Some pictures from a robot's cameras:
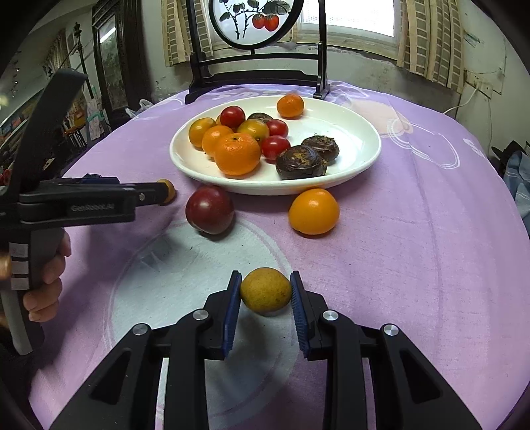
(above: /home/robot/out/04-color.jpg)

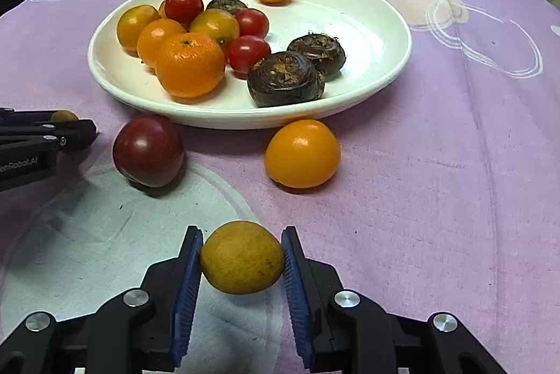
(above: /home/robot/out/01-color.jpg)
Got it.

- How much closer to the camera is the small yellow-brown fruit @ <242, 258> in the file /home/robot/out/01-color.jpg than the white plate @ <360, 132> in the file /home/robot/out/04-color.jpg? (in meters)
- 0.125 meters
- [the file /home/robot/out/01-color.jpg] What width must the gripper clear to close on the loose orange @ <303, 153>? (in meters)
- 0.039 meters
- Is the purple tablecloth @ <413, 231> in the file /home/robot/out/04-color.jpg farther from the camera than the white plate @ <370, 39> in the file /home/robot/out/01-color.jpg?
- no
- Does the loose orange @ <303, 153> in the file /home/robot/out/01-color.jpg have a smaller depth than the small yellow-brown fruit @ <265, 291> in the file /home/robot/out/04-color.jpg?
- no
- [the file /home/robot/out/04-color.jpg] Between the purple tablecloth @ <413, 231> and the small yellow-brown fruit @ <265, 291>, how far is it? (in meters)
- 0.147 meters
